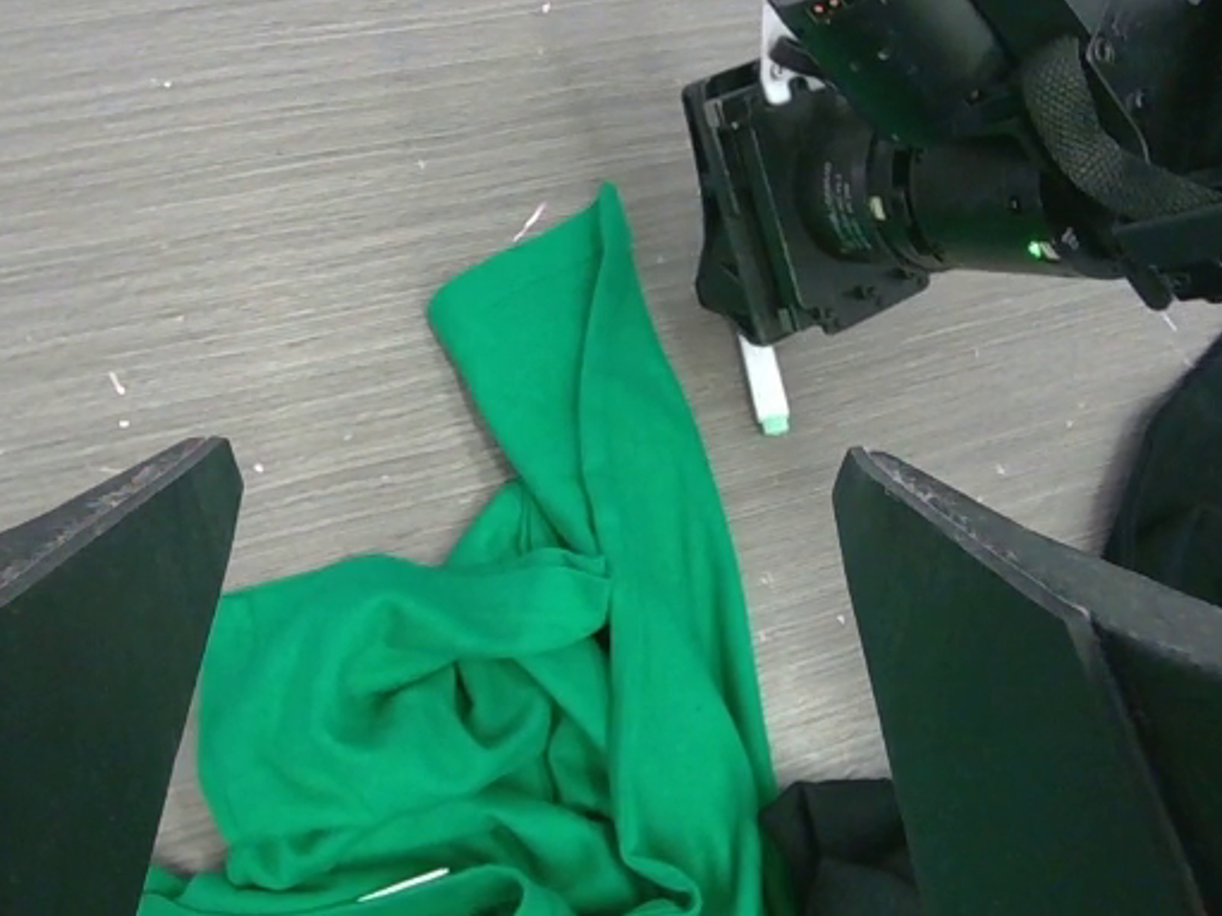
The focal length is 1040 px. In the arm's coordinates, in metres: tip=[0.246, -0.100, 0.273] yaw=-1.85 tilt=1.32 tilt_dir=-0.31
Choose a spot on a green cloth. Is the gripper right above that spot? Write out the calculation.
Green cloth: pixel (481, 713)
Going straight down, the gripper lands at: (439, 683)
Gap right in the image ≈ 0.015 m
Gap up in the image ≈ -0.008 m
Image right, in the arm's axes = (cos(yaw), sin(yaw)) = (cos(-1.85), sin(-1.85)) = (-0.276, -0.961)
Image up, in the arm's axes = (-sin(yaw), cos(yaw)) = (0.961, -0.276)
Move = gap right × image right + gap up × image up = 0.015 × (-0.276, -0.961) + (-0.008) × (0.961, -0.276) = (-0.012, -0.012) m
Goal = tip + move = (0.246, -0.100) + (-0.012, -0.012) = (0.234, -0.112) m
Distance to move = √((-0.012)² + (-0.012)²) = 0.017 m
Lined up (within 0.02 m)? 0.017 < 0.02, so yes
